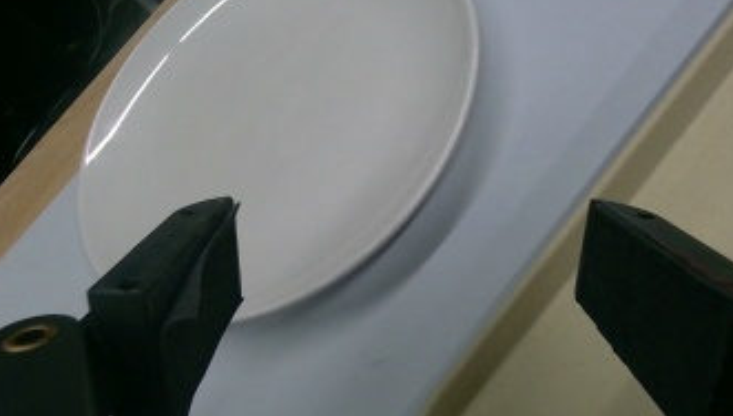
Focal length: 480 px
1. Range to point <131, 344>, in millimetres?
66 mm.
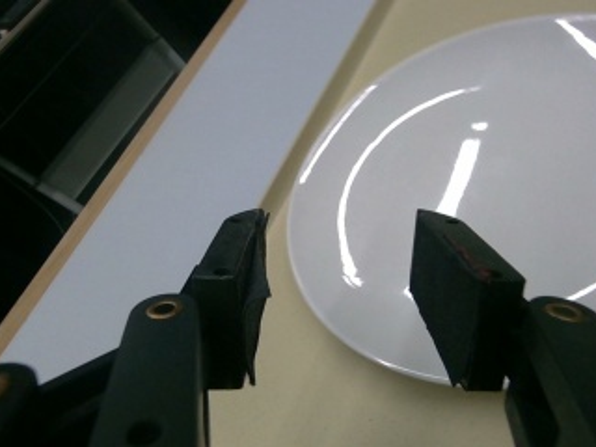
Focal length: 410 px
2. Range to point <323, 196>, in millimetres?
245 mm.
